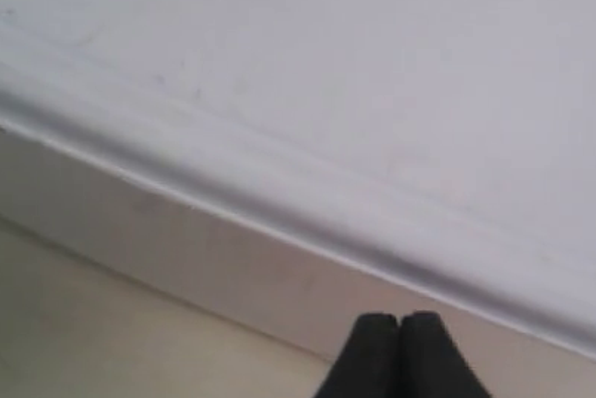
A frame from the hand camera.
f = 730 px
### Would the gripper still be short of the white container located at (249, 69) after advancing 29mm in the direction it points?
yes

### Report the white container located at (249, 69)'s offset above or below the gripper's aim line in the gripper's own frame. Report lengths in millimeters. Number only. Use signs: + is up.
+37

### The gripper needs to line up with the white container located at (249, 69); what side-to-side move does that take (millimeters)? Number only. Positive means right.
-31

